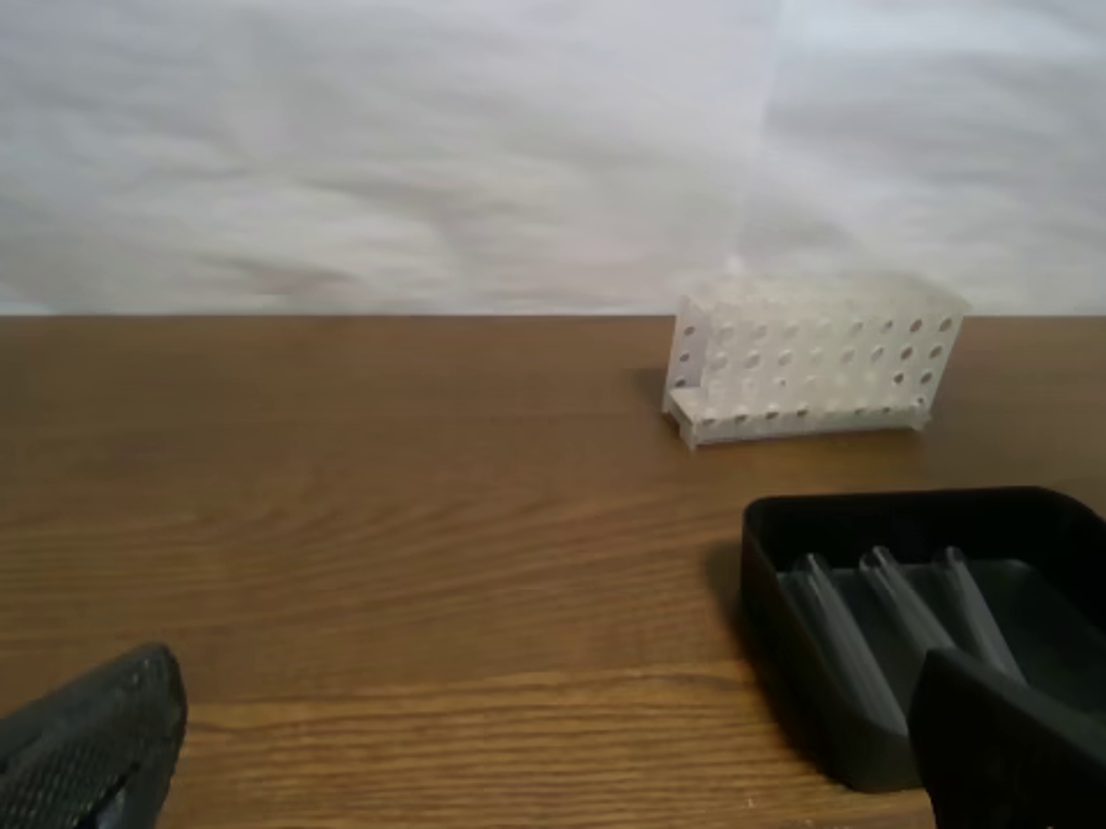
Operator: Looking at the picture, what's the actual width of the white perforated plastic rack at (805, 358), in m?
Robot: Roughly 0.100 m.
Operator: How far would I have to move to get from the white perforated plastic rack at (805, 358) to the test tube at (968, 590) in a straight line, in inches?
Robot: Around 6.7 in.
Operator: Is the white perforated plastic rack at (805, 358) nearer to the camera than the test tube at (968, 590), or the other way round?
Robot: The closer one is the test tube.
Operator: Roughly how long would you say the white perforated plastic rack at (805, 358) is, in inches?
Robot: Probably 7.5 in.
